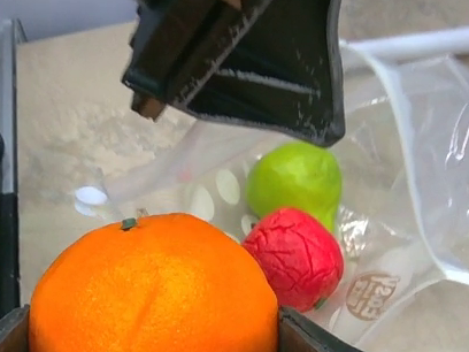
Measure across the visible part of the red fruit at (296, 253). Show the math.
Actual size: about 6.4 cm
Endpoints: (271, 213), (324, 298)
Apparent size = sqrt((324 - 271)^2 + (298 - 213)^2) = 100 px
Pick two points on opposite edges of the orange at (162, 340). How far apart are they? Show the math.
Actual size: about 6.2 cm
Endpoints: (29, 340), (276, 340)
Apparent size = 276 - 29 = 247 px
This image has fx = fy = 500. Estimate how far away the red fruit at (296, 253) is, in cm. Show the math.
Distance from the camera = focal length * actual size / apparent size = 500 * 6.4 / 100 = 32.0 cm
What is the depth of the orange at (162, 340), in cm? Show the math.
Distance from the camera = focal length * actual size / apparent size = 500 * 6.2 / 247 = 12.6 cm
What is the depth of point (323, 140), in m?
0.214
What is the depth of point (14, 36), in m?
0.595
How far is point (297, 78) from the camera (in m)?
0.190
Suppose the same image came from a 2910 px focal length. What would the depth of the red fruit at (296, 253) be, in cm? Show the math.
Distance from the camera = focal length * actual size / apparent size = 2910 * 6.4 / 100 = 186.2 cm
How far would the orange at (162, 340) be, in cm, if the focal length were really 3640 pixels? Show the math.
Distance from the camera = focal length * actual size / apparent size = 3640 * 6.2 / 247 = 91.4 cm
